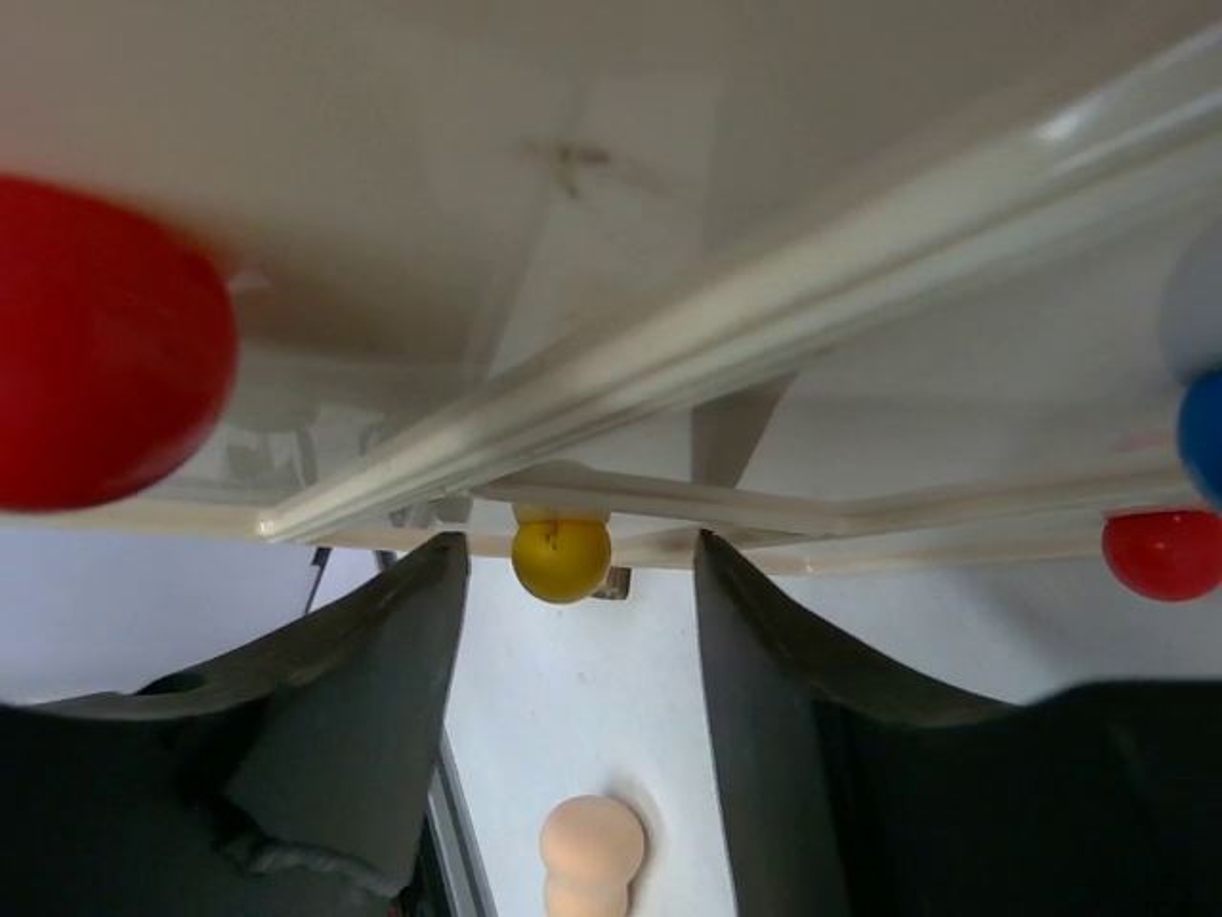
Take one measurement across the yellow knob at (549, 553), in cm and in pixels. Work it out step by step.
Real size ≈ 1.9 cm
Edge pixels: (510, 552), (611, 557)
Apparent size = √((611 − 510)² + (557 − 552)²) = 101 px
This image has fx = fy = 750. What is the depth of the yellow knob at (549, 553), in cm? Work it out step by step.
Depth = focal length × real size ÷ apparent size = 750 × 1.9 ÷ 101 = 14.1 cm
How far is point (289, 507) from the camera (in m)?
0.14
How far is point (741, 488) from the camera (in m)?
0.13
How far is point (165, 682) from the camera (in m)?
0.08
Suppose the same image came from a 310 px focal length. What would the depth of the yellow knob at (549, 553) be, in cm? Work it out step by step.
Depth = focal length × real size ÷ apparent size = 310 × 1.9 ÷ 101 = 5.8 cm
